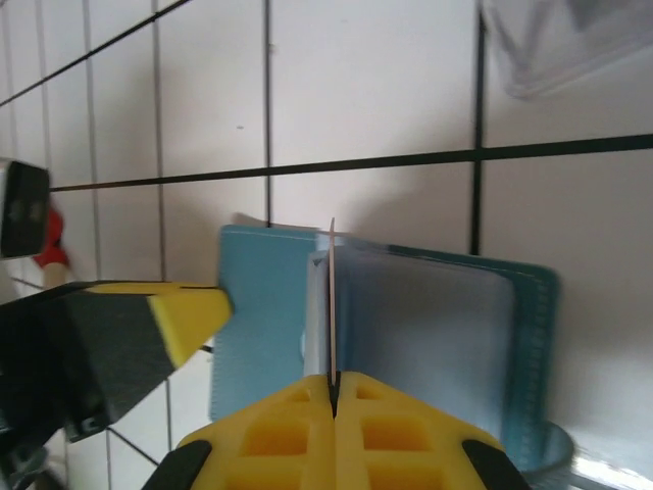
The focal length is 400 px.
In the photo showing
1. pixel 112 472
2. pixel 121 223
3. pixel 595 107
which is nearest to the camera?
pixel 595 107

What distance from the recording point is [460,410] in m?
0.137

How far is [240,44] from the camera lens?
0.660 feet

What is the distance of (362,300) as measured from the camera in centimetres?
16.0

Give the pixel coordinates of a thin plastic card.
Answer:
(331, 297)

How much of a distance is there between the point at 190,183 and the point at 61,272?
19.7cm

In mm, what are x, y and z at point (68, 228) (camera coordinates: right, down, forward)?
(-230, -19, 358)

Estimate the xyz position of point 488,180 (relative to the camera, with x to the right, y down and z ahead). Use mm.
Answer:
(53, -23, 132)

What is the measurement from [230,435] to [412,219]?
105 millimetres

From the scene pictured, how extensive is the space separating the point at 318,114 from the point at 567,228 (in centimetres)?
10.6

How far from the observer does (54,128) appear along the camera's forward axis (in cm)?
36.2

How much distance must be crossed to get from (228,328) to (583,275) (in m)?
0.160

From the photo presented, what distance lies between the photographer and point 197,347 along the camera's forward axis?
185 mm

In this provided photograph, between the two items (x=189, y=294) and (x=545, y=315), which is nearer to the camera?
(x=545, y=315)

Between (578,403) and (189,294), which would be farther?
(189,294)

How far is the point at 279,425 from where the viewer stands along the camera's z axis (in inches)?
2.76

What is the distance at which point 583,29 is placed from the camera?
113 millimetres

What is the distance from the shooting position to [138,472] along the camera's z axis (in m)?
0.308
